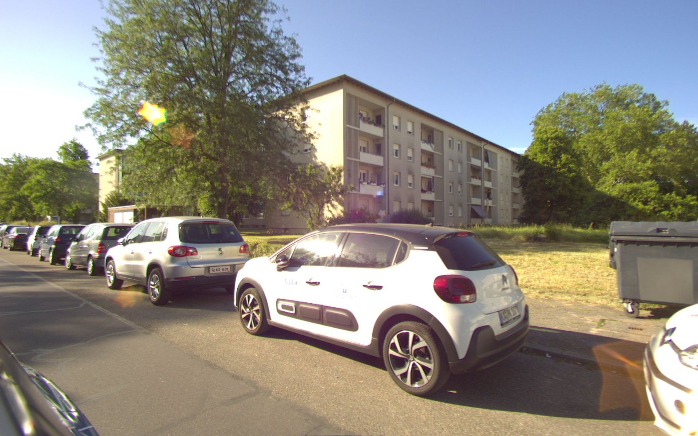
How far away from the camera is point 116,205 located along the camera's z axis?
42.7 m

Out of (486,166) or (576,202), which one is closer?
(576,202)

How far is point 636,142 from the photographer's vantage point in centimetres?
5129

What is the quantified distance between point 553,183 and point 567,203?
289cm

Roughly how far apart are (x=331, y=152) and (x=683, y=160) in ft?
162

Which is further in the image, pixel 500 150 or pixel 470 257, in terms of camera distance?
pixel 500 150

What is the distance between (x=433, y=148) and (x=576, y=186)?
15.6m

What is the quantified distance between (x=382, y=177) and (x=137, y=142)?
67.1ft

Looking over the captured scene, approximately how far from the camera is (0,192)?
7321cm

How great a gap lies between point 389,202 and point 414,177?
5.36 m

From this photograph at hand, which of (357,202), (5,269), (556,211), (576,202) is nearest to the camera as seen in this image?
(5,269)

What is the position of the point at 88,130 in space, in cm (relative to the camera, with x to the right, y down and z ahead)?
(-1438, -470, 2045)

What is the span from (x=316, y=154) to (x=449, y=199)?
785 inches

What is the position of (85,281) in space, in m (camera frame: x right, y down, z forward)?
(-6.84, 1.68, 9.61)

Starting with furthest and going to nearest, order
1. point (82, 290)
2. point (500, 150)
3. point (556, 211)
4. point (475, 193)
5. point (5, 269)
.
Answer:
point (500, 150), point (475, 193), point (556, 211), point (5, 269), point (82, 290)

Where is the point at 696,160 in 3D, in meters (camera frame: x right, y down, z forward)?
(46.25, -7.26, 47.58)

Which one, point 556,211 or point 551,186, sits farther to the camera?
point 556,211

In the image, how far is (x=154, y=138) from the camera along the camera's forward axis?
21889 millimetres

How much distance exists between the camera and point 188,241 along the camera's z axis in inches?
251

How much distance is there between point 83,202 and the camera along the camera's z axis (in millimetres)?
49542

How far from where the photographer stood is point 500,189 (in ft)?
191

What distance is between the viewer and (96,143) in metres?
20.1

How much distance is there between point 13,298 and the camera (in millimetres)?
7322
